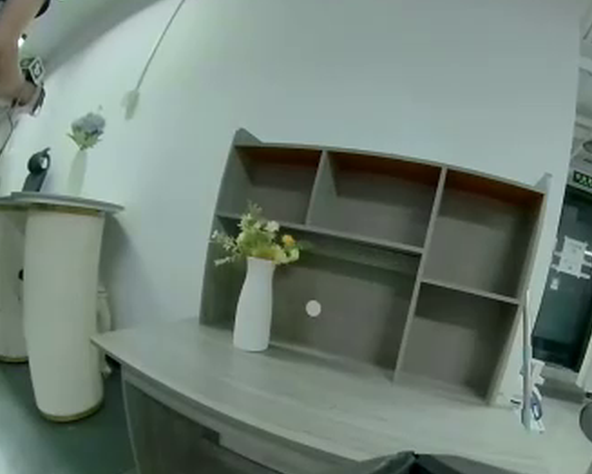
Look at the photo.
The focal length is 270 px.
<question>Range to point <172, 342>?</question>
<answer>Approx. 679 millimeters.</answer>
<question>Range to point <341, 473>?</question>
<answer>Approx. 71 millimeters.</answer>
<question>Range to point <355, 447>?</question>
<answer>Approx. 314 millimeters.</answer>
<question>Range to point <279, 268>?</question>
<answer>Approx. 896 millimeters.</answer>
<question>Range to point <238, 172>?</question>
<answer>Approx. 934 millimeters.</answer>
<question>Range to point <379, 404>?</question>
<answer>Approx. 455 millimeters.</answer>
